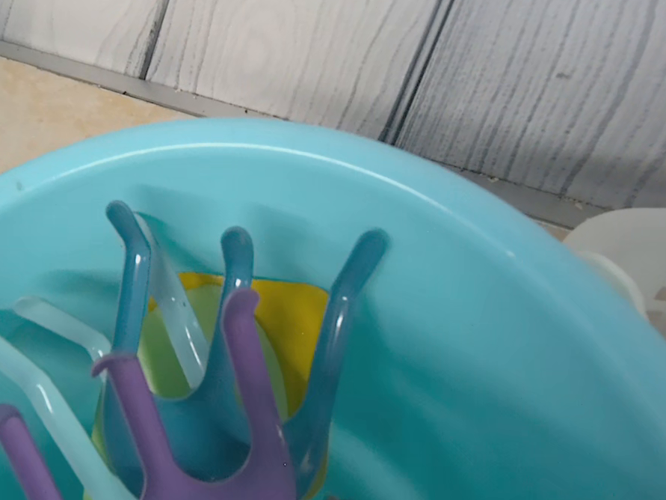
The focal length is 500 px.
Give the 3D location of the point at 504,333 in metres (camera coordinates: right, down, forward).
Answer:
(0.037, 0.018, 0.133)

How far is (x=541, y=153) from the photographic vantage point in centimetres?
36.3

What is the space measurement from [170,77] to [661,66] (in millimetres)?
323

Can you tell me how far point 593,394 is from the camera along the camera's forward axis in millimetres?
119

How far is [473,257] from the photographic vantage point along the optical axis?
12.9 centimetres

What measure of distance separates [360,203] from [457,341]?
0.042 m

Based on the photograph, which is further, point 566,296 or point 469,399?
point 469,399

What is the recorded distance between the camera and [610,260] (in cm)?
23.3

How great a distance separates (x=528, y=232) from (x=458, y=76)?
0.238 meters

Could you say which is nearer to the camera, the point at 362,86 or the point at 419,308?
the point at 419,308

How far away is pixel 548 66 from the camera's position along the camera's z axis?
32.0cm

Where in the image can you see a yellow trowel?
(294,314)

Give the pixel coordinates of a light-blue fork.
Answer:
[51, 393]

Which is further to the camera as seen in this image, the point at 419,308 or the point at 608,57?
the point at 608,57

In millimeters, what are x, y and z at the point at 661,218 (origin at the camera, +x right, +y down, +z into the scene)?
(119, -12, 231)

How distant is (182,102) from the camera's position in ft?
1.287

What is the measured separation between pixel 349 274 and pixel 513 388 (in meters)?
0.045

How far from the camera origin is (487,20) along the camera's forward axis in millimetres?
309

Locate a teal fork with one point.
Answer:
(335, 340)

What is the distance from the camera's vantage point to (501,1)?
0.300m
